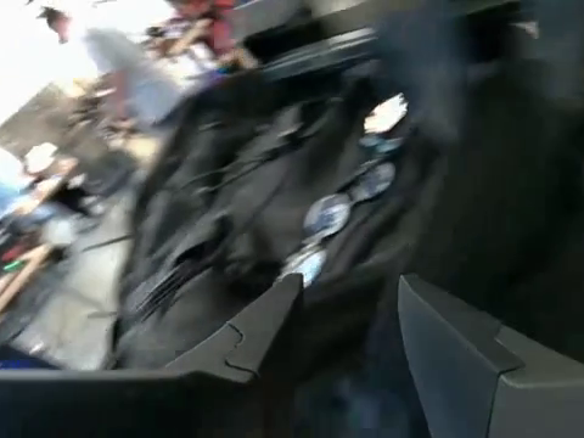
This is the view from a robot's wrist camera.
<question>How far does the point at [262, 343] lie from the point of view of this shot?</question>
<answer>It's about 66 millimetres away.</answer>
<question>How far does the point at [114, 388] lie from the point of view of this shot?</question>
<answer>It's about 35 millimetres away.</answer>
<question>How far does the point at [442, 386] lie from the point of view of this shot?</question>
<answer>It's about 76 millimetres away.</answer>
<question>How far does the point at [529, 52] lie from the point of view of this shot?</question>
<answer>It's about 129 millimetres away.</answer>
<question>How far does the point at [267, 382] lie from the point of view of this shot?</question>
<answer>It's about 63 millimetres away.</answer>
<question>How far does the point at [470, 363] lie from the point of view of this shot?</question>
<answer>It's about 65 millimetres away.</answer>
